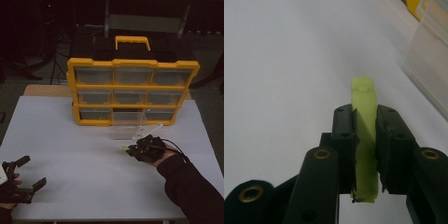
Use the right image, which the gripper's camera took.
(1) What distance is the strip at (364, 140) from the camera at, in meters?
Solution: 0.087 meters.
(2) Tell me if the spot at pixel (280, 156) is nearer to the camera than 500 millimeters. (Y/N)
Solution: Y.
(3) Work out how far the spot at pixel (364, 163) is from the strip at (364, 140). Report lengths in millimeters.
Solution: 10 millimeters.
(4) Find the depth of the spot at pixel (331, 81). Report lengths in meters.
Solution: 0.217 meters.
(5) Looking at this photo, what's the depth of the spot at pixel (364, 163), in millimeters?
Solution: 85 millimeters.
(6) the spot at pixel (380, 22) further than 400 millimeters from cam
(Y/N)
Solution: N.
